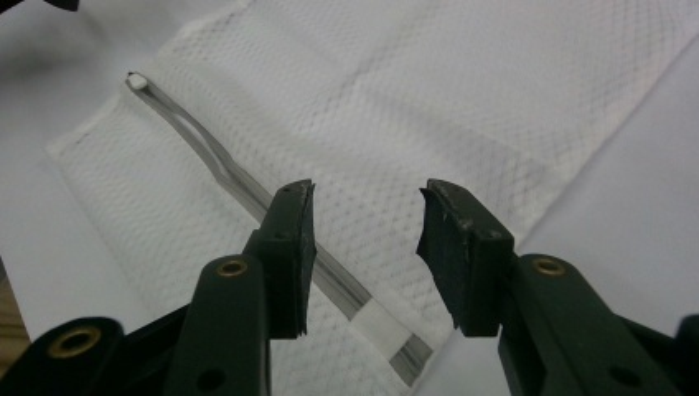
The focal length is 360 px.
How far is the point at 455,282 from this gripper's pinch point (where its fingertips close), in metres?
0.036

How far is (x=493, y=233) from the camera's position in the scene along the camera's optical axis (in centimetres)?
7.5

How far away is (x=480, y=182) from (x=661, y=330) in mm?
92

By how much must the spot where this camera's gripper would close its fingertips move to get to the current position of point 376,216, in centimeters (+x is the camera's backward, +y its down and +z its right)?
(-6.7, 0.1, 0.5)

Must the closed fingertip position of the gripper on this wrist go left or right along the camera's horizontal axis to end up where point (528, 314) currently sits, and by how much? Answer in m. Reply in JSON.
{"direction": "right", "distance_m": 0.023}

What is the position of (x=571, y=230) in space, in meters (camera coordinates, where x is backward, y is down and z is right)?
(-0.163, 0.014, 0.102)

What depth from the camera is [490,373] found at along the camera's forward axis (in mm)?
143

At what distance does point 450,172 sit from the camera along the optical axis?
18.8cm

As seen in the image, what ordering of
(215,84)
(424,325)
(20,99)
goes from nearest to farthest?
(424,325) < (215,84) < (20,99)

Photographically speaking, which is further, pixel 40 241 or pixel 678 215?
pixel 40 241

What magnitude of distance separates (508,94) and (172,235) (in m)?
0.209

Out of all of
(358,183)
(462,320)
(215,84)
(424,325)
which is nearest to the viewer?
(462,320)

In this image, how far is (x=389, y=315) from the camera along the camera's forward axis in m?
0.160

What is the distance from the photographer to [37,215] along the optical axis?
0.766 ft

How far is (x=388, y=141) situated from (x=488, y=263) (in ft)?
0.462

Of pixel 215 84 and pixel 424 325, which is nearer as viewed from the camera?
pixel 424 325

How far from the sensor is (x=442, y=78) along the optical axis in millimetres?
220

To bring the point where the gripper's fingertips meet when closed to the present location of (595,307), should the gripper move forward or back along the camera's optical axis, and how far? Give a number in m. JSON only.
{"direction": "back", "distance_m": 0.053}

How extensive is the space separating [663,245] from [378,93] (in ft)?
0.530

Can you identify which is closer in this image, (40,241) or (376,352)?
(376,352)

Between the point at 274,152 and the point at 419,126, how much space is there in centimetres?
8.5

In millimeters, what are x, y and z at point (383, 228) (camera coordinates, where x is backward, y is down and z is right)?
(-176, 15, 17)

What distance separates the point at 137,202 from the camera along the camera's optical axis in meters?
0.221

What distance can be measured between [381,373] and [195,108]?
0.202m

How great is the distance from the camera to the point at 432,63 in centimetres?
22.7

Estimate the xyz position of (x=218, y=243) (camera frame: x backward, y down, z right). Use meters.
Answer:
(-0.196, 0.024, -0.071)

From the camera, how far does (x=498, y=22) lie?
0.762ft
